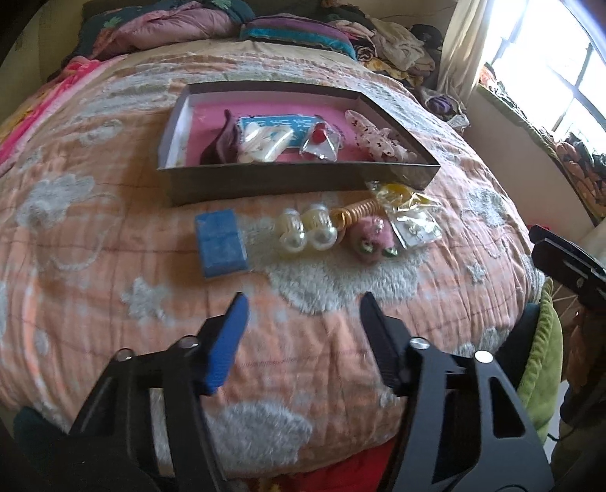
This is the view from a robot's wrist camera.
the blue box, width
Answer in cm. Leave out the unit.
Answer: 3.0
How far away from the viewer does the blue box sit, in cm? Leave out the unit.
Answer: 14.3
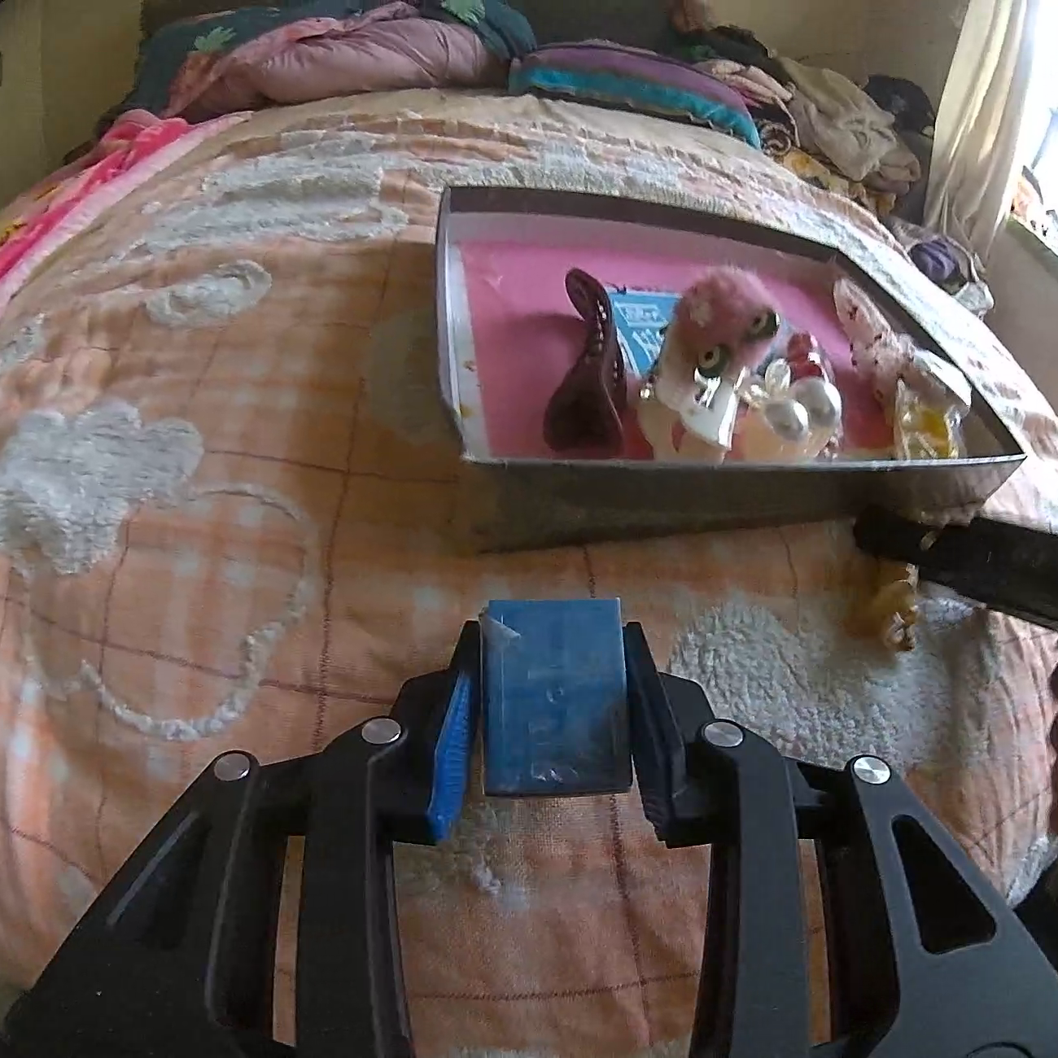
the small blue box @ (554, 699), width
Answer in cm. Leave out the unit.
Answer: 2.8
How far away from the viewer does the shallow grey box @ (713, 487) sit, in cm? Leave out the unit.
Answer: 13.9
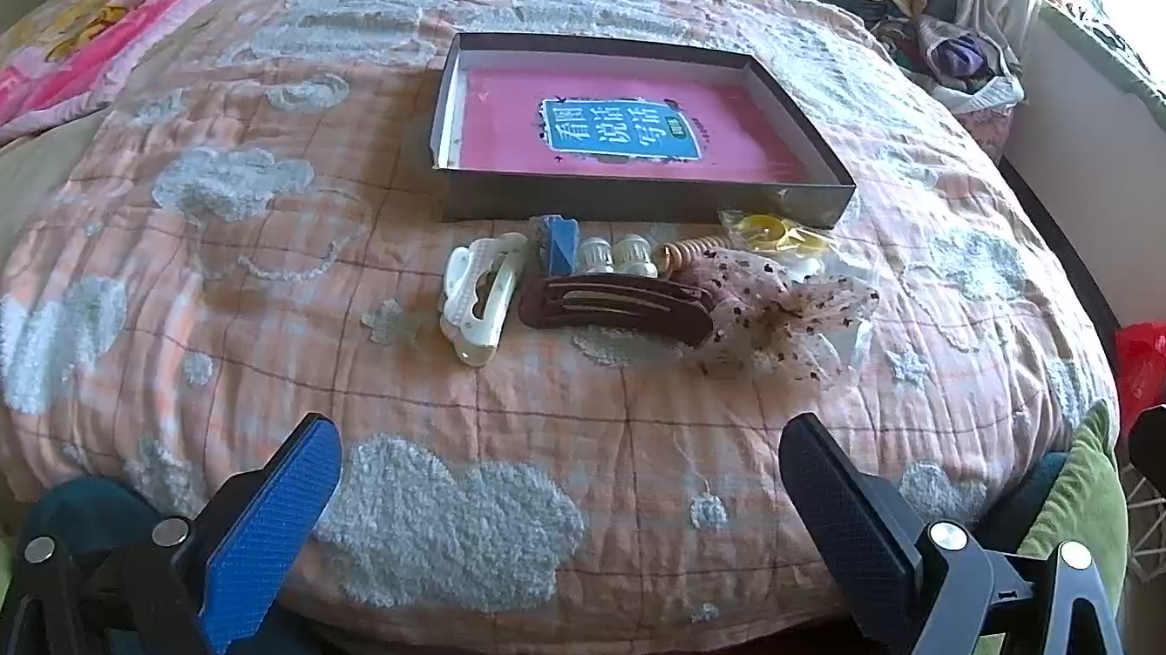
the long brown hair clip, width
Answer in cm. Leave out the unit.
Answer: 3.1
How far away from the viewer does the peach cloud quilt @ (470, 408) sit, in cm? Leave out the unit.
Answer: 26.1
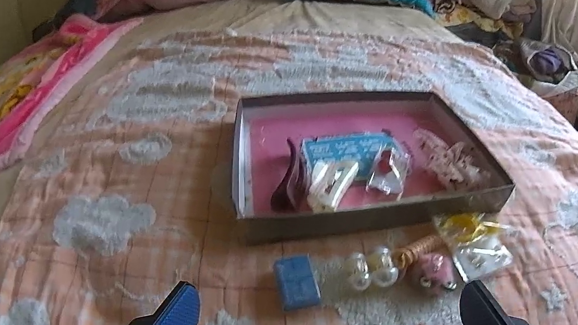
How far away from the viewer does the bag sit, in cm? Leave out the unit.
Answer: 29.8
